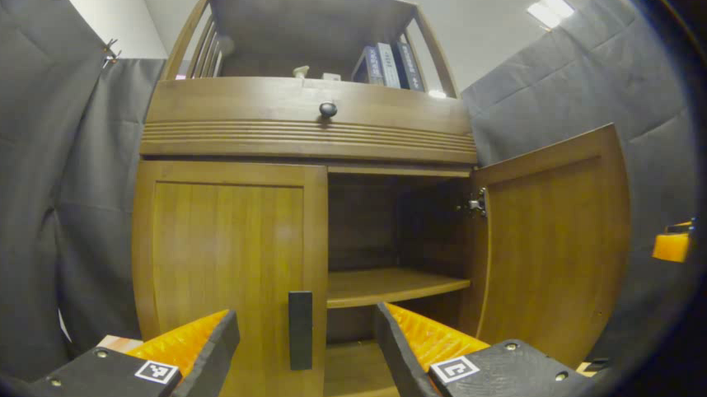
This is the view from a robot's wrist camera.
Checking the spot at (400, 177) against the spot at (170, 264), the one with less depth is the spot at (170, 264).
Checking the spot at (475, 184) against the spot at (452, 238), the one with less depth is the spot at (475, 184).
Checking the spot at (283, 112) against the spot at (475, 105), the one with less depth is the spot at (283, 112).
